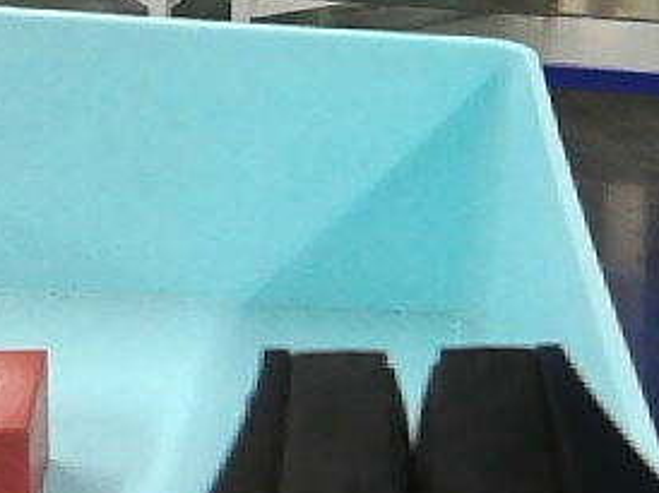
The camera is separated from the pale turquoise plastic tub at [121, 133] by 15.3 inches.
The range from the camera to the spot at [275, 436] is 3.9 inches.
Of the two, the spot at [104, 455] and the spot at [489, 436], the one nearest the camera is the spot at [489, 436].
